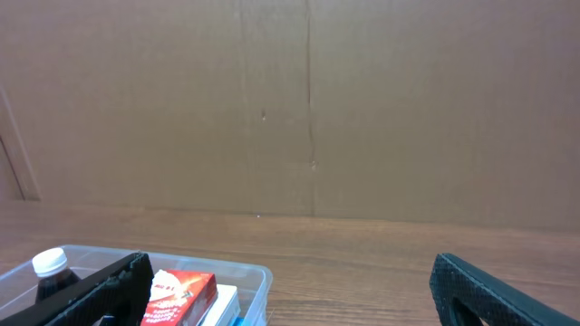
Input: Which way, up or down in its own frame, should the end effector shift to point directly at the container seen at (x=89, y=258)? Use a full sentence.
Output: In the tool frame, the vertical direction toward the container seen at (x=89, y=258) is down.
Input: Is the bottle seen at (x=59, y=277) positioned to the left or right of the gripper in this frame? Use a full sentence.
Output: With respect to the fingers, the bottle seen at (x=59, y=277) is located on the left.
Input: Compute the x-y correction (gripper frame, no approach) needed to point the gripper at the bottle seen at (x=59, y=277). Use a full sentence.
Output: The sideways and vertical offset from the gripper's axis to the bottle seen at (x=59, y=277) is 27.6 cm left and 20.1 cm down.
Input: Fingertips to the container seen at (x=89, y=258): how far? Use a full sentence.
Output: Measured from the fingertips, the container seen at (x=89, y=258) is 42.0 cm away.
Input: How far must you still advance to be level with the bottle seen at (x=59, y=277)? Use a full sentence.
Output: The along-axis distance from the fingertips to the bottle seen at (x=59, y=277) works out to 18.7 cm.
